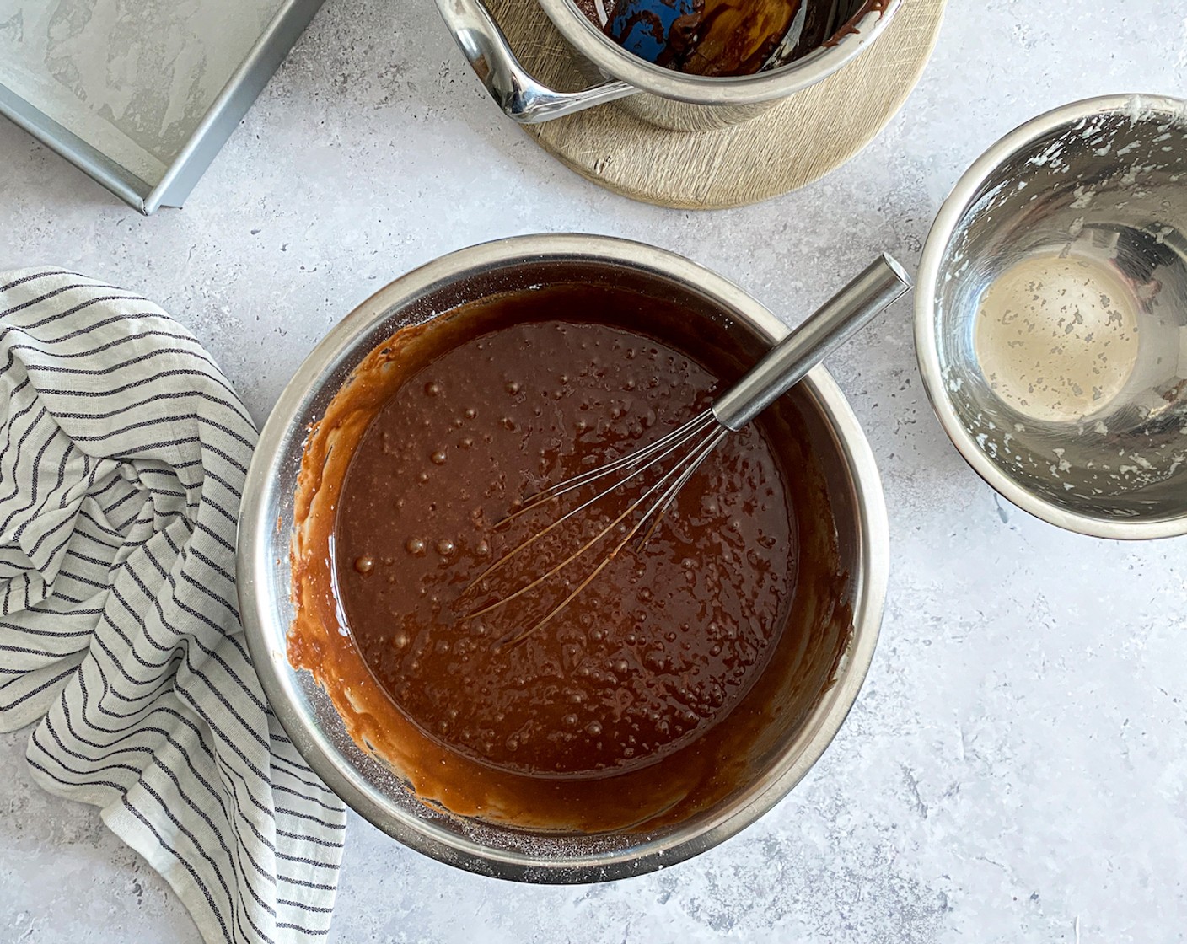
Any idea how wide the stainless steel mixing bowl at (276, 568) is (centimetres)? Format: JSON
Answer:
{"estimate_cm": 26.1}
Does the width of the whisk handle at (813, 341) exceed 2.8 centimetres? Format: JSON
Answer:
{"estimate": false}
